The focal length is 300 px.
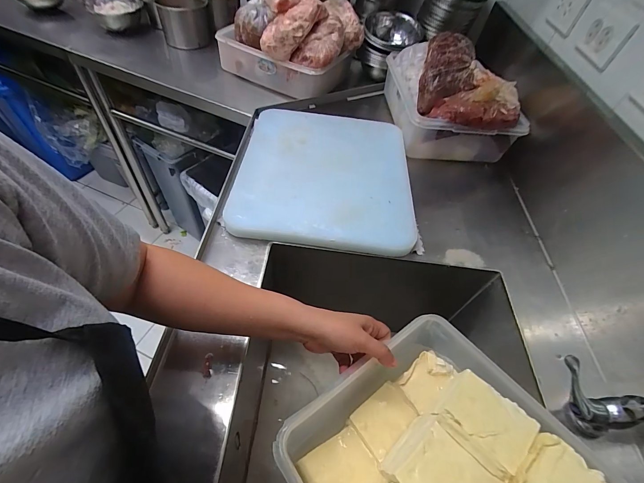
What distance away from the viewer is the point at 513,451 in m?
0.303

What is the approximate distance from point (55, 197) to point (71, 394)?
0.415ft

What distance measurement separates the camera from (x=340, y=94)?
882mm

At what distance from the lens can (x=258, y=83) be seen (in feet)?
2.939

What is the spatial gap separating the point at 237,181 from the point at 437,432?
507 mm

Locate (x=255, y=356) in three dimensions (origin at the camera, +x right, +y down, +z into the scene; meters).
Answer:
(-0.148, 0.255, 0.655)

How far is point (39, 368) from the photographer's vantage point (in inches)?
6.00

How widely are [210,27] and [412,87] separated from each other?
2.288ft

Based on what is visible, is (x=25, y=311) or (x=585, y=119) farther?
(x=585, y=119)

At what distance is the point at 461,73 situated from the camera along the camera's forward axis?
695mm

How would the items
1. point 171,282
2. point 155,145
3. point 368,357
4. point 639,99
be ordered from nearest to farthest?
point 171,282
point 368,357
point 639,99
point 155,145

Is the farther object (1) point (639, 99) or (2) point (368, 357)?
(1) point (639, 99)

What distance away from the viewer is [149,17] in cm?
109.5

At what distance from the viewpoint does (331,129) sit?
2.341 ft

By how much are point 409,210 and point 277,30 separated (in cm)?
57.3

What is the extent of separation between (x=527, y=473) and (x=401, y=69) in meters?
0.812

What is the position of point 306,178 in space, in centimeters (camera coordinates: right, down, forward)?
(-3.0, -12.2, 59.2)

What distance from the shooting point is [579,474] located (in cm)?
28.8

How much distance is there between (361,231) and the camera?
0.523 meters

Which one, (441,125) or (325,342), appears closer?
(325,342)

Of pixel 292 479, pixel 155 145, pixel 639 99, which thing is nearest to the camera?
pixel 292 479

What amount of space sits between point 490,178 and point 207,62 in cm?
95.5

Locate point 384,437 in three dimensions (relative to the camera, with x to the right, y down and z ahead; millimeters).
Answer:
(70, 222, 337)
